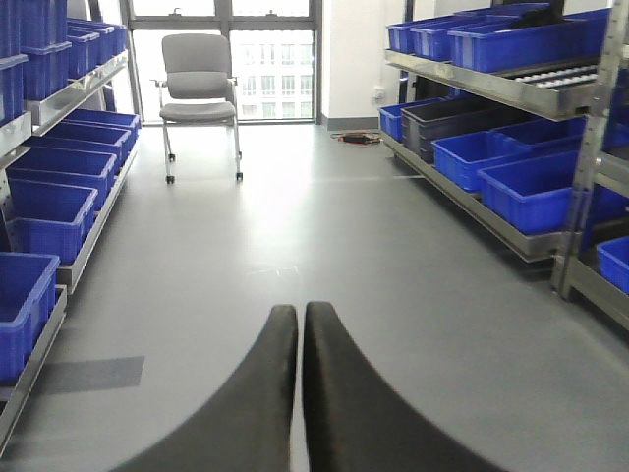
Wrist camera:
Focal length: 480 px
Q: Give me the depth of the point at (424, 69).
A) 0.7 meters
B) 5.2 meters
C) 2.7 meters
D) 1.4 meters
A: C
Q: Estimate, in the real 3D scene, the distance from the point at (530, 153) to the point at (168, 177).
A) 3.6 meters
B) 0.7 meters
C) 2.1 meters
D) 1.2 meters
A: C
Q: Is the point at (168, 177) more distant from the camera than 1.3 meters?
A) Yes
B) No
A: A
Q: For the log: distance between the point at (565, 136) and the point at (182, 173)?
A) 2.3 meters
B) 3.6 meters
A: A
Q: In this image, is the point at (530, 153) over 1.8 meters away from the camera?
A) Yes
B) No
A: A
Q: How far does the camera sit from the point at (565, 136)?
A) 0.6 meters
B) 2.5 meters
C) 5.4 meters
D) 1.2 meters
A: B
